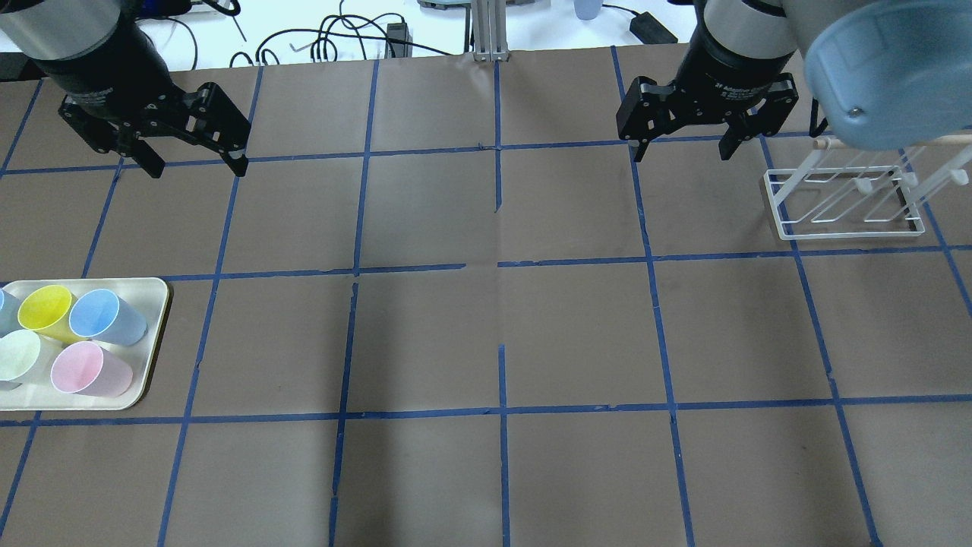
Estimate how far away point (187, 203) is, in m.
0.970
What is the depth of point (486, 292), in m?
0.864
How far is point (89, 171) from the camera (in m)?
1.018
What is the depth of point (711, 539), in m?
0.703
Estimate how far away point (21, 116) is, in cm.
108.5
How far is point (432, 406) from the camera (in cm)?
79.2
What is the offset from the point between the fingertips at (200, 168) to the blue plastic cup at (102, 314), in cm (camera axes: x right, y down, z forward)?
-31.2, 17.2, 29.1
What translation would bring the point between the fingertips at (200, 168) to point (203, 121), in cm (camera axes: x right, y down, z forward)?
3.5, -3.0, -6.0
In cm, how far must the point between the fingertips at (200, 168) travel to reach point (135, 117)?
8.8
